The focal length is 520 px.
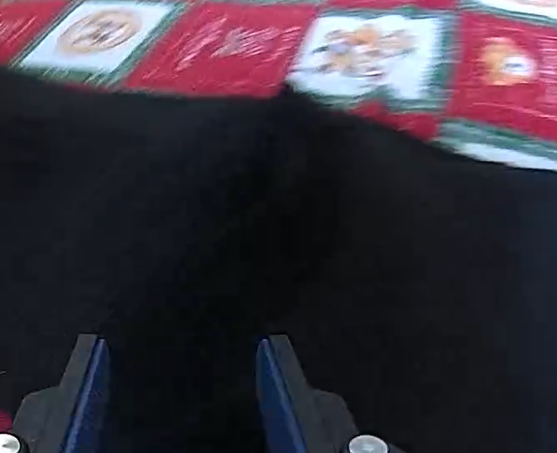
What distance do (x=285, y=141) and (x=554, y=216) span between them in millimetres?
108

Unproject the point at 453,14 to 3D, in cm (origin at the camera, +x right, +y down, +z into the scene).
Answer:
(10.5, -11.8, 26.6)

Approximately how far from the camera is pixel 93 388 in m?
0.10

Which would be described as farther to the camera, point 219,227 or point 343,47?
point 343,47

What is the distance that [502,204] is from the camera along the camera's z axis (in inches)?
6.86

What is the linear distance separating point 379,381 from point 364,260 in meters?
0.04

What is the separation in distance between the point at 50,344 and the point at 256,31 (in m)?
0.20

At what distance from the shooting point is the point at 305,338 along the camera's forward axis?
6.18 inches

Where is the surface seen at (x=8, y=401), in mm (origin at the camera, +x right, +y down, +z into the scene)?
(-99, 67, 166)

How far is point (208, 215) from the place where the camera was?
18.7 cm

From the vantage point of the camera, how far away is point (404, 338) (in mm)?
151

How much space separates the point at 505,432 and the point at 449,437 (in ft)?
0.06

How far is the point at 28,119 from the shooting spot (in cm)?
22.8

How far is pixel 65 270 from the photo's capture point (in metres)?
0.18

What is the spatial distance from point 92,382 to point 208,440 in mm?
64

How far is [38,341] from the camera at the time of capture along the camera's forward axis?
0.562 feet

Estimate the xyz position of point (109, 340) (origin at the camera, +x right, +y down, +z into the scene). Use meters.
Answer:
(-0.057, 0.039, 0.166)

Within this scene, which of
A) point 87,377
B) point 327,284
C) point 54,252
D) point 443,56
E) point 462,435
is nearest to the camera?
point 87,377

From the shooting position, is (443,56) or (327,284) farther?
(443,56)

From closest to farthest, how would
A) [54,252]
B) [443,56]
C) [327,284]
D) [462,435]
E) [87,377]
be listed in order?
[87,377] < [462,435] < [327,284] < [54,252] < [443,56]

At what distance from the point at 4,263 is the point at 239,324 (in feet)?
0.34

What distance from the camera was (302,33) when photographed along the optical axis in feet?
0.90

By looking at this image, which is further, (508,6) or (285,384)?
(508,6)
